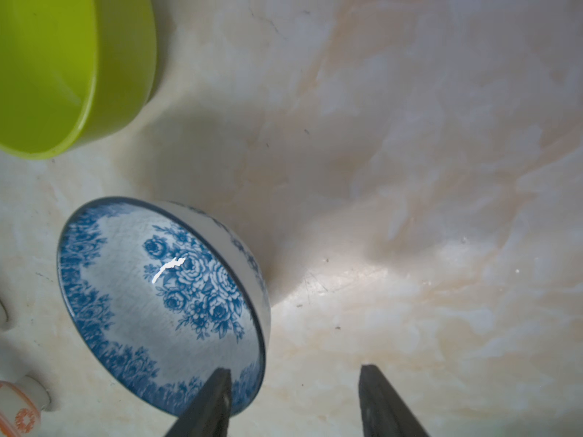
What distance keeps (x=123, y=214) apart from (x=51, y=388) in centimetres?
38.6

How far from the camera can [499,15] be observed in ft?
0.29

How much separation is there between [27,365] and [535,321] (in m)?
0.54

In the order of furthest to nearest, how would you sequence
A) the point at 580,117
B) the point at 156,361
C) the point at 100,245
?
the point at 156,361
the point at 100,245
the point at 580,117

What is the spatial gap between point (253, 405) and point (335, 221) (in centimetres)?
17.1

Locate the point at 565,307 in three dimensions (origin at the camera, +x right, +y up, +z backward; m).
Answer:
(0.126, -0.038, -0.110)

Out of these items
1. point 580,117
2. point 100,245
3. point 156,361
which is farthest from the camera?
point 156,361

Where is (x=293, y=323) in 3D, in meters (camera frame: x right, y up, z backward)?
(0.001, -0.066, -0.161)

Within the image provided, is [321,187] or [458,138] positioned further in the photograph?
[321,187]

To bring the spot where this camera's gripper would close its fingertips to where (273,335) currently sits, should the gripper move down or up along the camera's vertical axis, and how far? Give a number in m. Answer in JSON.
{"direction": "down", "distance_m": 0.022}

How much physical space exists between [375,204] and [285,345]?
0.362 feet

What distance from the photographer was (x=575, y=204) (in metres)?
0.10

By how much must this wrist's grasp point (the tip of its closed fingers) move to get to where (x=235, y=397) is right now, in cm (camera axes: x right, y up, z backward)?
(-2.8, -2.7, -2.3)

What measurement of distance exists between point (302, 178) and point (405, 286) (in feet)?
0.25

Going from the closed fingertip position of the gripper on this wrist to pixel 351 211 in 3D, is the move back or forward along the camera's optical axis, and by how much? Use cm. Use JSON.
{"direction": "forward", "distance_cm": 3.3}

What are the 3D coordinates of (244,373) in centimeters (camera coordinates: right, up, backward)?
(-2.3, -7.2, -11.9)

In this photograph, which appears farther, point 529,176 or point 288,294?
point 288,294

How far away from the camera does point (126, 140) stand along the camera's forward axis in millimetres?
155

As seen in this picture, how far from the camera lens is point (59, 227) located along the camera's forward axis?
20.4cm

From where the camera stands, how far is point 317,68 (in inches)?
4.41

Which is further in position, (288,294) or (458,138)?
(288,294)

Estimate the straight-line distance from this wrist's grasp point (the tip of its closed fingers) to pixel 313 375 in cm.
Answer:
9.2

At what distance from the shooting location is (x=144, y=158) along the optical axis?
0.511ft

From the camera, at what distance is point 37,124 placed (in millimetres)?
123

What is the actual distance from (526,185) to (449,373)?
0.335ft

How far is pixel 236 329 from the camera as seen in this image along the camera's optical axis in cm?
13.4

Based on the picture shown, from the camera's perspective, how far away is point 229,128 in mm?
133
